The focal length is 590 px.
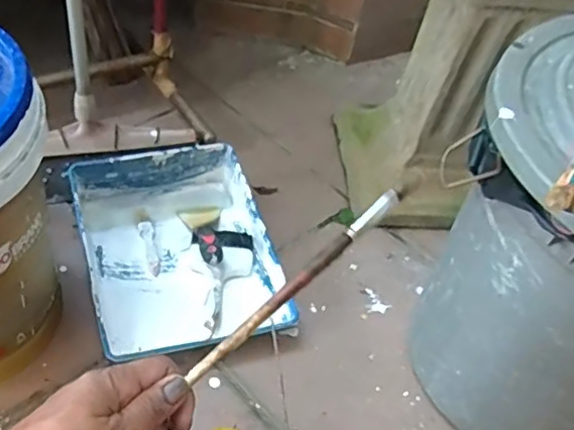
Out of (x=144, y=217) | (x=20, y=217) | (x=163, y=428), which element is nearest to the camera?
(x=163, y=428)

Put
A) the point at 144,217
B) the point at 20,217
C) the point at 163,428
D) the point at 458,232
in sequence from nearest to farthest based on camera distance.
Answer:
the point at 163,428 → the point at 20,217 → the point at 458,232 → the point at 144,217

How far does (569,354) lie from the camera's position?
60.3 cm

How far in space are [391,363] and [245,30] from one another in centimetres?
83.9

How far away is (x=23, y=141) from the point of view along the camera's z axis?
546mm

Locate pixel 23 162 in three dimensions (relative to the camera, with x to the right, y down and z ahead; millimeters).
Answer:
(-255, -51, 548)

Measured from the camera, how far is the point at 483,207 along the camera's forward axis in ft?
2.165

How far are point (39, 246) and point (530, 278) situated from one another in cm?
52.7

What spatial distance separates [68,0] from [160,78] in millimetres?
310

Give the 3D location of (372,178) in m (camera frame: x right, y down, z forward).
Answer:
(0.139, -0.057, 1.058)

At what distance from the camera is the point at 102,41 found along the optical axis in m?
1.128

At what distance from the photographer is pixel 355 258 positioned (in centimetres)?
96.9

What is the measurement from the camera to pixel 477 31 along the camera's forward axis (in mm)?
939

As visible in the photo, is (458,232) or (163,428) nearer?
(163,428)

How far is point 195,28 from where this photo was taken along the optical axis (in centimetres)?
135.2

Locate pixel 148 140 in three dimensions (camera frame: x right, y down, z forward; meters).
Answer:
(-0.241, -0.124, 1.009)

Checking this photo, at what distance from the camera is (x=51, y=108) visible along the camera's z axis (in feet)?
3.265

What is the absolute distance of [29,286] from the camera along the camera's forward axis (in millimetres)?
657

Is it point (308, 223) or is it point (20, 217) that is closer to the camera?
point (20, 217)

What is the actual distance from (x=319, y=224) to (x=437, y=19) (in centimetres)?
34.5

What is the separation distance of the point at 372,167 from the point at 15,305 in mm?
648

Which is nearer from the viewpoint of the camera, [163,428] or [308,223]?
[163,428]

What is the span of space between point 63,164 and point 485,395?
734mm
